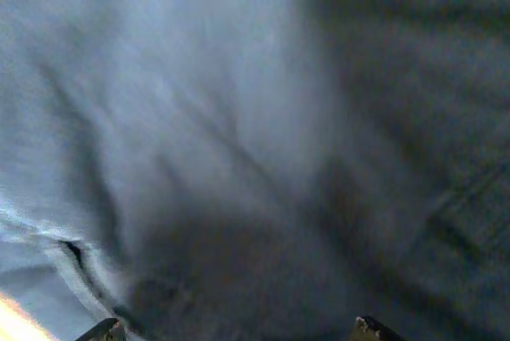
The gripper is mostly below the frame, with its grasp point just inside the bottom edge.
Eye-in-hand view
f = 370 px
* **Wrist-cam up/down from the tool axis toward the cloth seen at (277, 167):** Up.
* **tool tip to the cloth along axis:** 3.8 cm.
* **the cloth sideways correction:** Right 1.3 cm.
